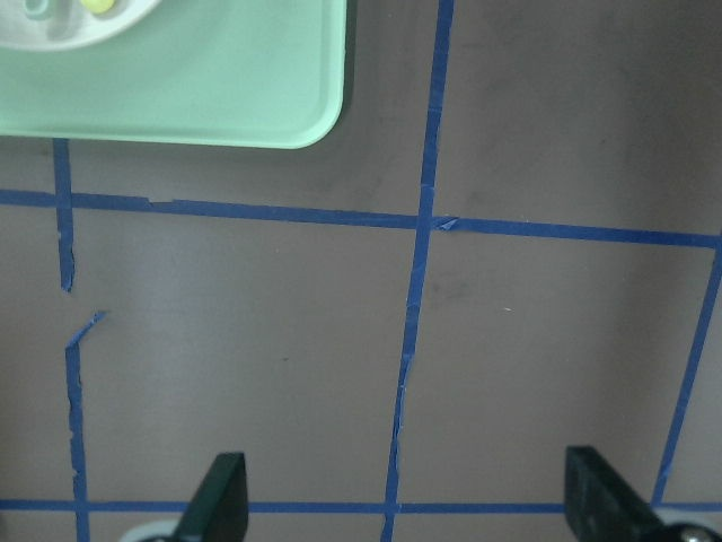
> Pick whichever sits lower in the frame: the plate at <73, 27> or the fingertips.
The fingertips
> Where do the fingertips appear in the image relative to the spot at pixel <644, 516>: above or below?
Above
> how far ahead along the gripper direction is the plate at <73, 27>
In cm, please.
Approx. 17.3cm
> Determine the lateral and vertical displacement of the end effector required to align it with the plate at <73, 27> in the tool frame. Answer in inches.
Left 7.4in; up 7.4in
